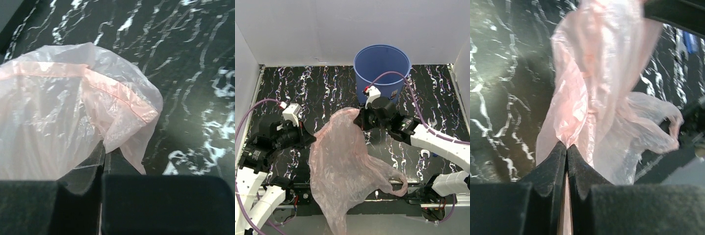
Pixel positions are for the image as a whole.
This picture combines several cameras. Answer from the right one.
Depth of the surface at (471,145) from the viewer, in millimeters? From where the picture was taken, the surface at (471,145) is about 291 millimeters away.
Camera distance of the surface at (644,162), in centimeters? The surface at (644,162) sits 47.7 centimeters from the camera.
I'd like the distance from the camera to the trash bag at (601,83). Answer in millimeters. The camera sees the trash bag at (601,83) at a depth of 188 millimeters.
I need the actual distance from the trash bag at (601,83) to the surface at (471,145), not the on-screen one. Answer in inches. The trash bag at (601,83) and the surface at (471,145) are 8.6 inches apart.
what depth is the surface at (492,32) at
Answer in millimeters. The distance from the camera to the surface at (492,32) is 315 millimeters.
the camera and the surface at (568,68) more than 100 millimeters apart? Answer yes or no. yes
